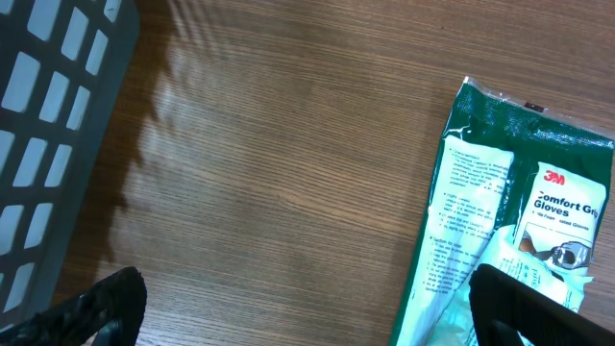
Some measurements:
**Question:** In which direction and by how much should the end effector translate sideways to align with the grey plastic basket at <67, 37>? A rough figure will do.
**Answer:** Estimate: 13 centimetres to the left.

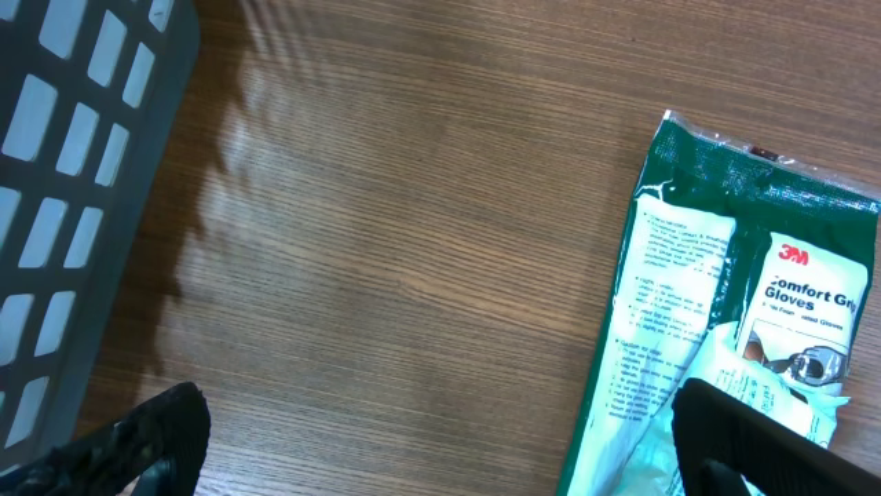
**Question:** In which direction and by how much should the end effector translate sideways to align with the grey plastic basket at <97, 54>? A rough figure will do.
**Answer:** Estimate: 13 centimetres to the left.

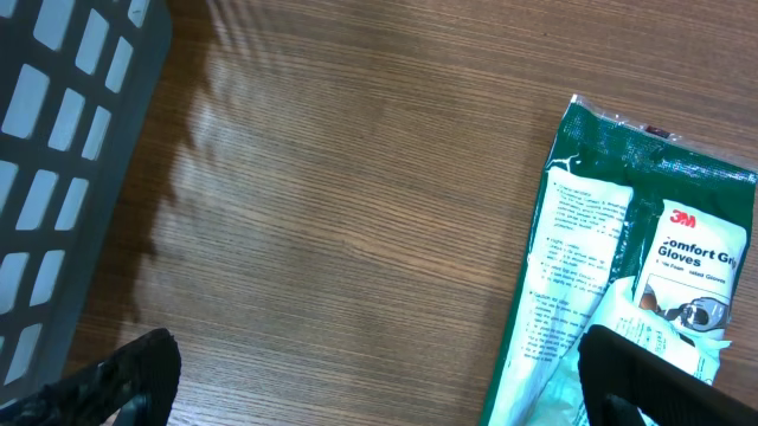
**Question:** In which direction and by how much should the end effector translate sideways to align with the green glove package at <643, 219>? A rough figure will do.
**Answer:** Estimate: 16 centimetres to the right.

